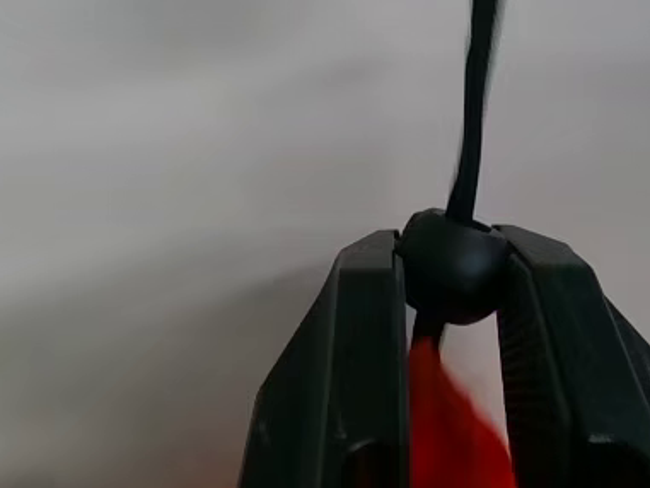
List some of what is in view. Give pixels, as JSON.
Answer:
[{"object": "small black cord stopper", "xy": [451, 263]}]

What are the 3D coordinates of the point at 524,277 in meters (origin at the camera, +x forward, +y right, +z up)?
(0.079, 0.024, -0.004)

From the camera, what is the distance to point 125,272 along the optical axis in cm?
13.4

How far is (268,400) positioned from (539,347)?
28mm

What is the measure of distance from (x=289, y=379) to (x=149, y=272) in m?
0.071

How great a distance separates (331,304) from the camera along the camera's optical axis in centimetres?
7.7

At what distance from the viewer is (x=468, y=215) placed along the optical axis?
104 mm

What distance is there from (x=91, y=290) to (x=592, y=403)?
0.100m

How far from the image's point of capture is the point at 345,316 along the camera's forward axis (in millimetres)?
74

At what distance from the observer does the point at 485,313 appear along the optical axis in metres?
0.090

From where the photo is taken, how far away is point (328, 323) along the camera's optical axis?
0.074 m

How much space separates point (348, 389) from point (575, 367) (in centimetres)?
2.2

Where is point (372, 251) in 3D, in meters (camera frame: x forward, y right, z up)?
(0.090, 0.006, -0.001)

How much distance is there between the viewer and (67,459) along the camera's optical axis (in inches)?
4.71

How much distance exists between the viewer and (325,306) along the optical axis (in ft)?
0.255
